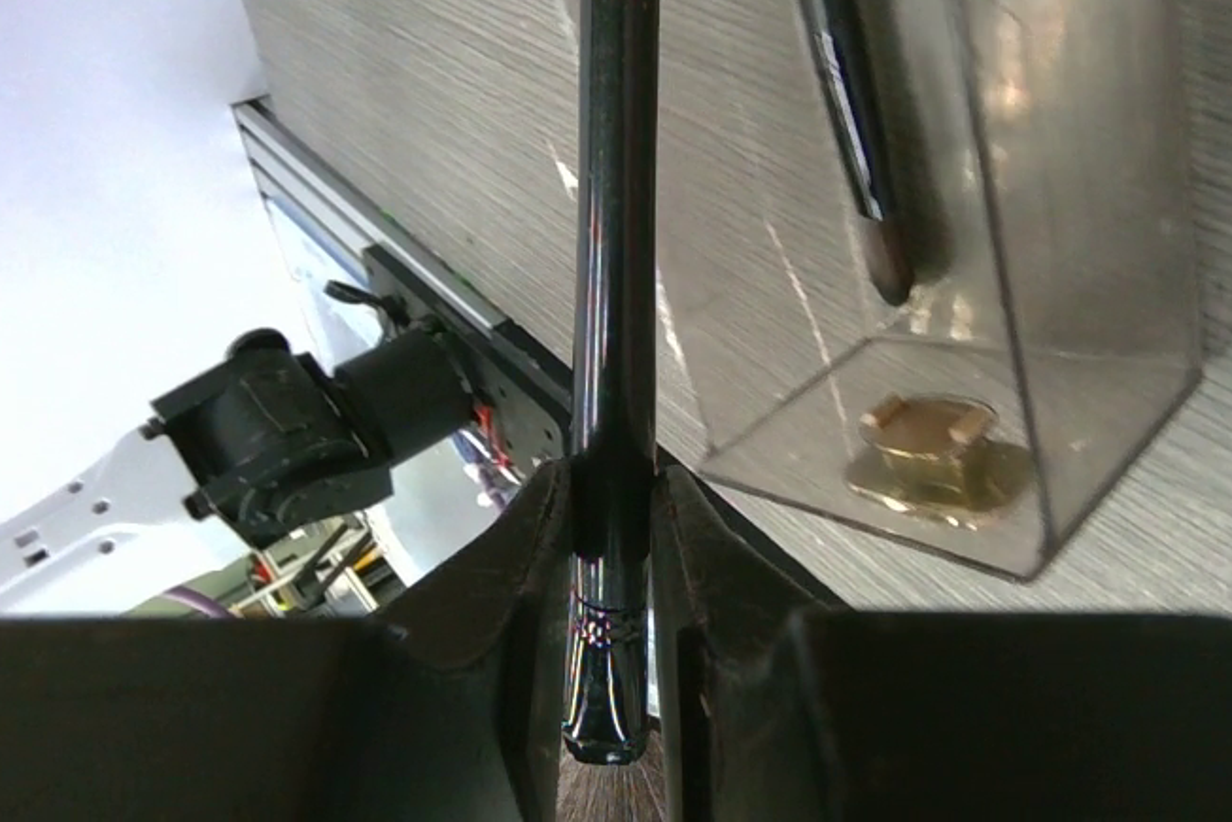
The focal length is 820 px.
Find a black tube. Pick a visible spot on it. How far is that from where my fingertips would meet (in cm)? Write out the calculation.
Where the fingertips would meet: pixel (610, 478), depth ≈ 14.9 cm
Black tube: pixel (611, 424), depth ≈ 13.1 cm
Ahead = object depth − fingertip depth = 13.1 − 14.9 = -1.8 cm
Right of the fingertips ≈ 0.1 cm
Down from the fingertips ≈ -1.1 cm
Straight-line distance = √(ahead² + right² + down²) = √((-1.8)² + 0.1² + (-1.1)²) = 2.1 cm
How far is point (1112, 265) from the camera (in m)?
0.160
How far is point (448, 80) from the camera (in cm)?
33.6
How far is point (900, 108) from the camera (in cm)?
18.0
